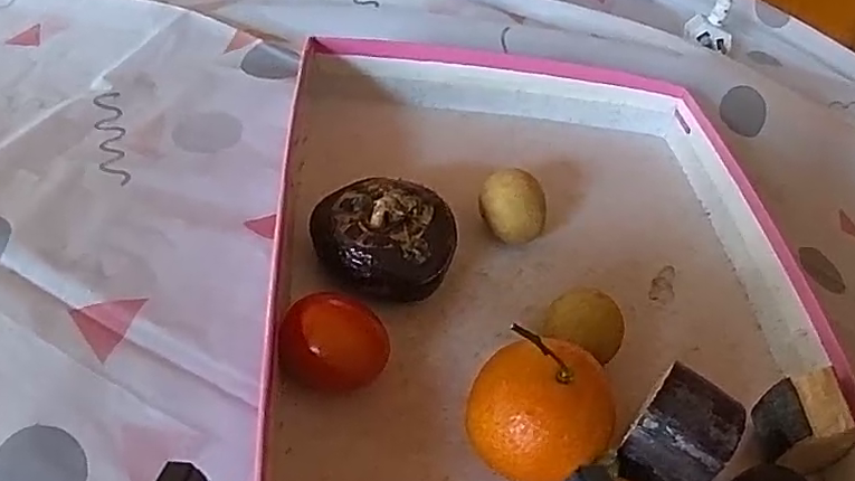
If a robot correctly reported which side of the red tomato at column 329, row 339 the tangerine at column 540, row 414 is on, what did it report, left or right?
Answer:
right
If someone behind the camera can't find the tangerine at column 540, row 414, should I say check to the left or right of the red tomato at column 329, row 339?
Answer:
right
